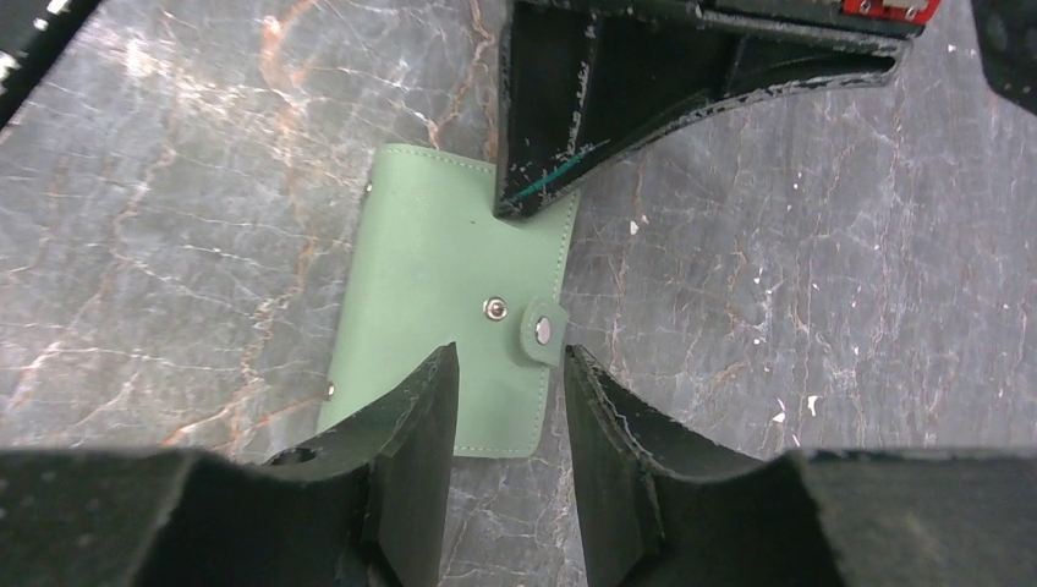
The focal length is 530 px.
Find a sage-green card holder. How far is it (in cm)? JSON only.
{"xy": [455, 269], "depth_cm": 18.6}
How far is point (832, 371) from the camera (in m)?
0.29
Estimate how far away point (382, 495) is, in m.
0.06
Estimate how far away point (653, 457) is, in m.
0.07
